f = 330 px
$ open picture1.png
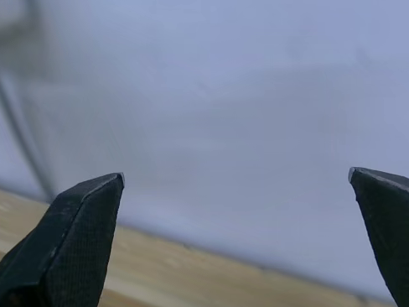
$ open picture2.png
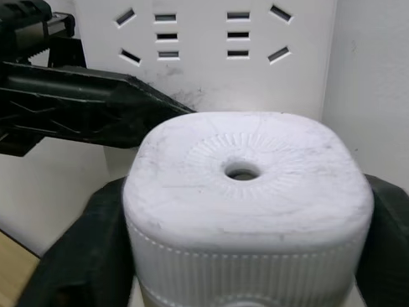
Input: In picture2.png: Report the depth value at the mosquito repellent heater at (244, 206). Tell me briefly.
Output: Depth: 0.067 m.
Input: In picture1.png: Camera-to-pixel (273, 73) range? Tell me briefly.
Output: Maybe 0.178 m.
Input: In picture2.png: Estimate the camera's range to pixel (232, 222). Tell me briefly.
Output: Looks like 0.064 m.
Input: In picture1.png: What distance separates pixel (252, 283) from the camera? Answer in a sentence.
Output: The depth is 0.244 m.
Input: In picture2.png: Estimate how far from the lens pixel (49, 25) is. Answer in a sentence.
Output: It's about 0.134 m away.
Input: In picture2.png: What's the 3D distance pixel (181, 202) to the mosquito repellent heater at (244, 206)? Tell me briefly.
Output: Approximately 0.013 m.
